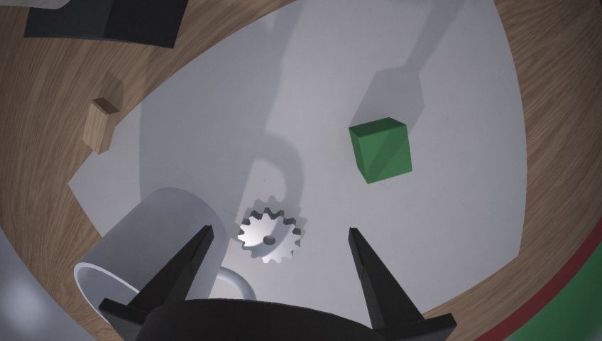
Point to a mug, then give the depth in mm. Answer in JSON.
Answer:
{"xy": [153, 249], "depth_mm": 103}

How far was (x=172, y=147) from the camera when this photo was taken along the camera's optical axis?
5.85 inches

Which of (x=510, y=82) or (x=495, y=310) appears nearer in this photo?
(x=510, y=82)

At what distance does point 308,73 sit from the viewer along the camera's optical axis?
0.434 feet

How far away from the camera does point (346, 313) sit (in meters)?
0.212

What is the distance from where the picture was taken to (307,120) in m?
0.143

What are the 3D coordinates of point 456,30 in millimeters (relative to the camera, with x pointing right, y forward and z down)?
(108, 117, -97)

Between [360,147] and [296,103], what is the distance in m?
0.049

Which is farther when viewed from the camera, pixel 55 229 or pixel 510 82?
pixel 55 229

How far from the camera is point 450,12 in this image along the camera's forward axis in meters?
0.112

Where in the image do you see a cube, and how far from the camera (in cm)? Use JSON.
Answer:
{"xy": [381, 149], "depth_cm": 12.0}

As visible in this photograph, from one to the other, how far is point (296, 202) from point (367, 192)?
51mm

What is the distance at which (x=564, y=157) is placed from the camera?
0.486 ft

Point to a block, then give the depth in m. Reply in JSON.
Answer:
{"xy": [100, 125], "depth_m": 0.125}

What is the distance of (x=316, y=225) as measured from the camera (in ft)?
0.558

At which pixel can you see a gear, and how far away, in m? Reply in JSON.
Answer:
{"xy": [272, 228], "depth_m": 0.162}

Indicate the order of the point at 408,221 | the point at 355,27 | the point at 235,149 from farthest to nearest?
the point at 408,221 → the point at 235,149 → the point at 355,27

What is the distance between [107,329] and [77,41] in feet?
1.693

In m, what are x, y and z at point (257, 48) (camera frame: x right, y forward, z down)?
(-0.026, 0.127, -0.073)

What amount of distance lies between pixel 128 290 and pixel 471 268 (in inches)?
12.90

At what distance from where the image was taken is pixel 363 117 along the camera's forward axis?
0.465ft
